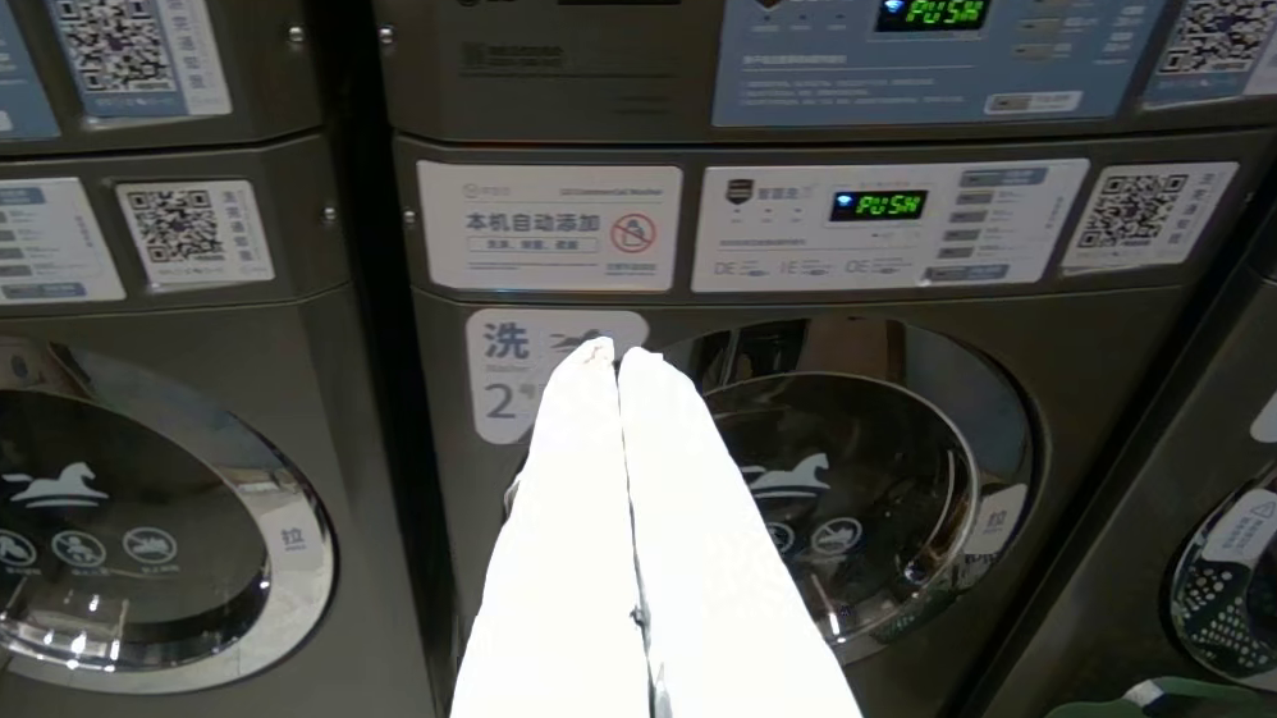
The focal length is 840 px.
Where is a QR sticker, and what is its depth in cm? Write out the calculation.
Pixel: (109, 26)
Edge pixels: (64, 42), (164, 42)
Apparent size = 164 - 64 = 100 px
Real size ≈ 6.4 cm
Distance = focal length * real size / apparent size = 840 * 6.4 / 100 = 53.8 cm
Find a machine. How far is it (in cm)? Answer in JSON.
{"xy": [911, 301], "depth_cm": 68.6}
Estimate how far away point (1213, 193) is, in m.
0.637
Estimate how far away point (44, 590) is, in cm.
94.2
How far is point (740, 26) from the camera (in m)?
0.536
